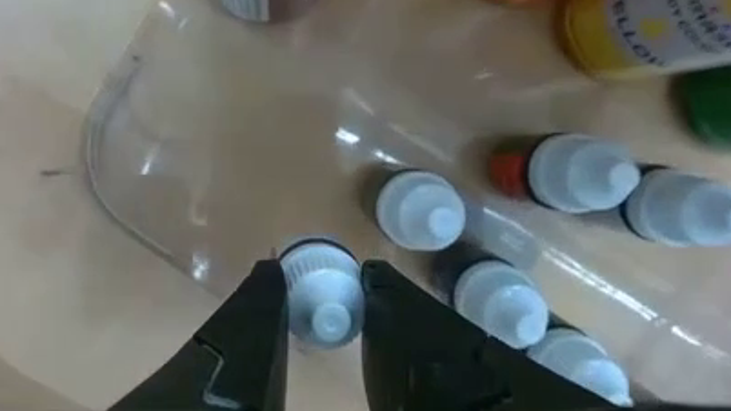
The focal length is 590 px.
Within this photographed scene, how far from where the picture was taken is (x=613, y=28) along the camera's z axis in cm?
14.4

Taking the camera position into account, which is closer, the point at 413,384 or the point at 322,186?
the point at 413,384

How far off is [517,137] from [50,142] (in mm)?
130

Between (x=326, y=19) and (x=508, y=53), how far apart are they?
0.05 metres

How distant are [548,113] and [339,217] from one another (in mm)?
65

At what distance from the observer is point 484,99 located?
17.0 centimetres

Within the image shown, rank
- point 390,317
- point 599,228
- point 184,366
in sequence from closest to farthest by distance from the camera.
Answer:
point 184,366 < point 390,317 < point 599,228

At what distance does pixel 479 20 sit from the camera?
0.548 feet

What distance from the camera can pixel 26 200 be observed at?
5.96 inches

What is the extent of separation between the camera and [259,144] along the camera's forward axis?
0.16 m

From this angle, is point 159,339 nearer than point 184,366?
No

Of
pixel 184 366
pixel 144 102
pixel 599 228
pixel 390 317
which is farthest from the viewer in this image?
pixel 599 228

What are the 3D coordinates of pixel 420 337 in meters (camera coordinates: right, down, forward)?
(0.007, 0.017, 0.080)

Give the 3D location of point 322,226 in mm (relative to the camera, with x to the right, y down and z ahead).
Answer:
(-12, 6, 165)

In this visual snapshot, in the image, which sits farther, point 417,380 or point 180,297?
point 180,297

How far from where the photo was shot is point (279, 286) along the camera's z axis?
0.09 metres

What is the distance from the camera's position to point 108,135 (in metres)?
0.15

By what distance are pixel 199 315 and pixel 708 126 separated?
147mm

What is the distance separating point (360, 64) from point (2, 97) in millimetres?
99

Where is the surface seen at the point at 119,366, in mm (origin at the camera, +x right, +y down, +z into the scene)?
(-70, 46, 160)

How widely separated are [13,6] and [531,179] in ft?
0.46

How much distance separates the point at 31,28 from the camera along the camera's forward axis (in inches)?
5.79

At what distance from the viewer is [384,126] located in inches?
6.53
